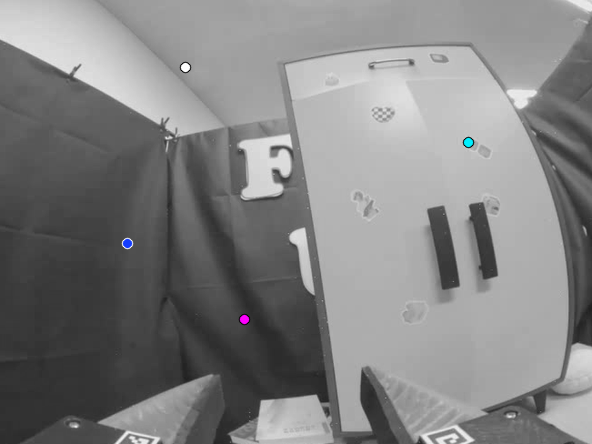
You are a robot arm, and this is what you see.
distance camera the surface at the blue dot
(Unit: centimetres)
about 96cm

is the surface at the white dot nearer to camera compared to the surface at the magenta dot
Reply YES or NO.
NO

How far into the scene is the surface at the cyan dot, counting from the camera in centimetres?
about 51cm

